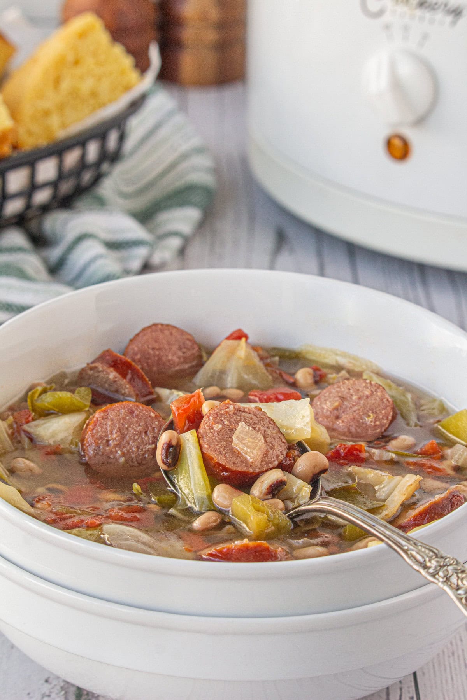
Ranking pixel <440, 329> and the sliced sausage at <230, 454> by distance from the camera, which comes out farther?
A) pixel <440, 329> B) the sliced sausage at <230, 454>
A) pixel <440, 329>
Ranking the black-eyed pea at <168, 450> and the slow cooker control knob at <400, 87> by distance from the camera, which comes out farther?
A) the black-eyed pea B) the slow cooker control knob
B) the slow cooker control knob
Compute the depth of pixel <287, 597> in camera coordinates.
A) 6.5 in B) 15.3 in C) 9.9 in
B) 15.3 in
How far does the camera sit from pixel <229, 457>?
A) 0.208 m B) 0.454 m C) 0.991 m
B) 0.454 m
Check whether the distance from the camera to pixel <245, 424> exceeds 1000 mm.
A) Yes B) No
B) No
